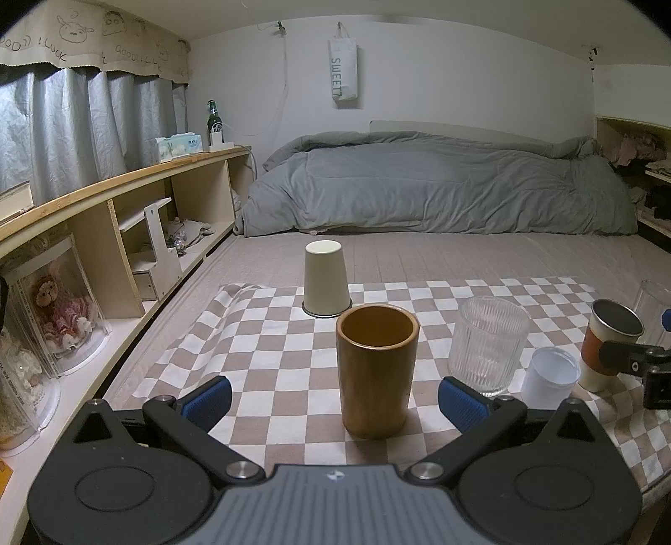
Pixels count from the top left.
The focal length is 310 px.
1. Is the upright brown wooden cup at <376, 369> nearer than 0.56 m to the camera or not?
Yes
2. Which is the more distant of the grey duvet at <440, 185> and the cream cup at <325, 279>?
The grey duvet
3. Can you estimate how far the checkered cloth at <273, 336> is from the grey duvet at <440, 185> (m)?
0.924 m
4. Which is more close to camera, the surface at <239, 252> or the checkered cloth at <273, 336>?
The checkered cloth at <273, 336>
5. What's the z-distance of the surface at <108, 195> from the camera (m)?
0.427 m
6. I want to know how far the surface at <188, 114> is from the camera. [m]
1.198 m
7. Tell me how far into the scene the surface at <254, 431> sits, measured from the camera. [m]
0.308 m
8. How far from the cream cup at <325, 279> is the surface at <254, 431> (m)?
0.253 m
